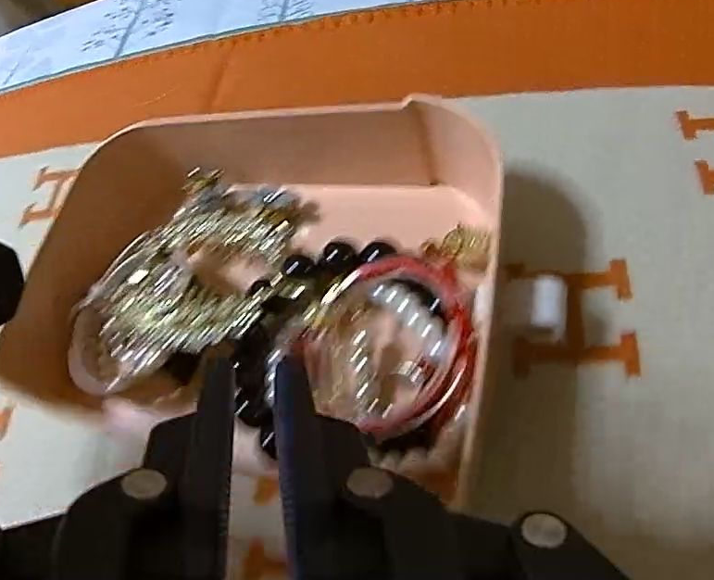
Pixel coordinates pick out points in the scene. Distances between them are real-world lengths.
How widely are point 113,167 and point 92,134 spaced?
9.9 cm

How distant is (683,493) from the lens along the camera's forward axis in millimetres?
151

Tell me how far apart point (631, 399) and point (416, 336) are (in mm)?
79

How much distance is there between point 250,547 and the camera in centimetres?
17.6

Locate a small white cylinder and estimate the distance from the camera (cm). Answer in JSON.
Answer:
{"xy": [547, 310], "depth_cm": 16.0}

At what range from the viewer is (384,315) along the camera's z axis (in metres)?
0.201

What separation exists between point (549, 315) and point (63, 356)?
0.608ft

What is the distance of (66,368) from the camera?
8.35 inches

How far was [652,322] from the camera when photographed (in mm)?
179

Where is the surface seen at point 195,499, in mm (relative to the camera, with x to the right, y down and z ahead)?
(-21, 30, 74)

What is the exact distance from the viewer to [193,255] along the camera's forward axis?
0.213 m

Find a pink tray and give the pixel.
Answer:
(489,179)

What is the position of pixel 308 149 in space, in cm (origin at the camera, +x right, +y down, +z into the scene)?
(-1.8, -5.5, 21.8)

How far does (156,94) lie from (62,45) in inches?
6.23

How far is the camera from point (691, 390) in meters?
0.165

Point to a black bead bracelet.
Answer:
(342, 256)

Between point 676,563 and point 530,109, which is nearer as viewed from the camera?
point 676,563

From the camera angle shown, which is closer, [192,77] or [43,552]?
[43,552]

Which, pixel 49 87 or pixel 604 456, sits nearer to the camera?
pixel 604 456

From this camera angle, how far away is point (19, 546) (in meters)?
0.060
